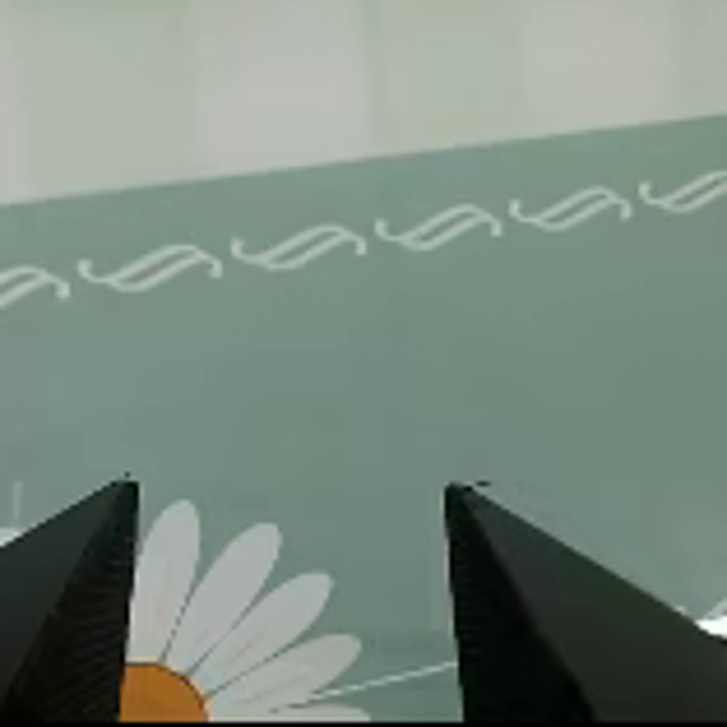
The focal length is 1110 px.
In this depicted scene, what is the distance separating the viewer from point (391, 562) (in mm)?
282

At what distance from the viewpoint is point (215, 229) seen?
254mm

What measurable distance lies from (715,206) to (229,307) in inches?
5.12

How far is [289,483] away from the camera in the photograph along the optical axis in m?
0.270

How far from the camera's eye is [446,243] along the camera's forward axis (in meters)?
0.272

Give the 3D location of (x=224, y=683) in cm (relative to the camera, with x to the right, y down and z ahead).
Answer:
(-3.4, 7.9, 27.3)

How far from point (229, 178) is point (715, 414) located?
14.6 centimetres

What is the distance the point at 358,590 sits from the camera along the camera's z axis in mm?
280

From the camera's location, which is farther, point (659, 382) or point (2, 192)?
point (659, 382)

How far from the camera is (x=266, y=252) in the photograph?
0.848 feet

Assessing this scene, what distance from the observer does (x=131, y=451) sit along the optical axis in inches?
10.10

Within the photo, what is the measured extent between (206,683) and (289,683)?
21 millimetres

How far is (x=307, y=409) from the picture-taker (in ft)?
0.880

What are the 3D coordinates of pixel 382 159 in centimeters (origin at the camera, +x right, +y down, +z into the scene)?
(0.4, -4.8, 26.3)

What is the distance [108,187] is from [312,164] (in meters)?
0.047

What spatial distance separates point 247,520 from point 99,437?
0.041 metres

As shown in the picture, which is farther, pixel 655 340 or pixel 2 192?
pixel 655 340

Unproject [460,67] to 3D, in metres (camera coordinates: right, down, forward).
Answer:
(0.023, -0.070, 0.265)

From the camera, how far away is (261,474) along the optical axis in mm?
267

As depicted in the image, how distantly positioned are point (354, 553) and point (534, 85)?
0.123m
